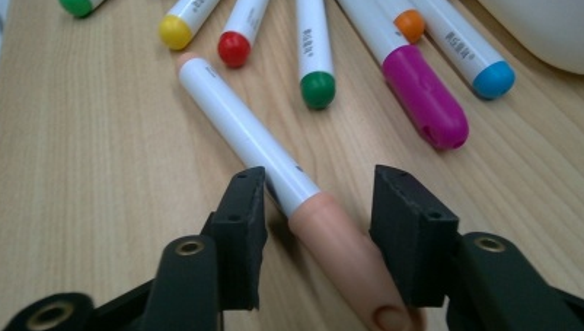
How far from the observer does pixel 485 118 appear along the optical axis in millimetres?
132

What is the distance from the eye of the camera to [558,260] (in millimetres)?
102

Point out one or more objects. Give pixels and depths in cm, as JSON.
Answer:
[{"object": "peach cap", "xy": [341, 250], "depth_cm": 9.4}]

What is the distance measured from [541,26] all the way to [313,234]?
13.1 cm

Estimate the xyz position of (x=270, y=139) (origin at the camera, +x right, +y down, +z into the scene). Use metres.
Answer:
(-0.008, -0.010, 0.117)

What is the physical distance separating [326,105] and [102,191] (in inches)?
3.68

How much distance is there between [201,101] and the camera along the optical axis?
126mm

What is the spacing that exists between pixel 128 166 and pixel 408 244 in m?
0.106

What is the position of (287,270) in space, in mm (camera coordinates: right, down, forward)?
(-1, 34, 102)

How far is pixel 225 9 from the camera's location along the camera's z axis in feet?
0.571

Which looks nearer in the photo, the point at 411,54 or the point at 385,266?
the point at 385,266

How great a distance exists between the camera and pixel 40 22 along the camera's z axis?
0.563 feet

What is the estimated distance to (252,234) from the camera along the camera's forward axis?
70 mm

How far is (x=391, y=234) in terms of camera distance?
0.255 feet

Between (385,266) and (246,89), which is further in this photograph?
(246,89)

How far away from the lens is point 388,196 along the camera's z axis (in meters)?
0.079

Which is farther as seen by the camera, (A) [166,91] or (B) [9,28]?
(B) [9,28]

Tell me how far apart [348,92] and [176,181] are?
0.082 metres
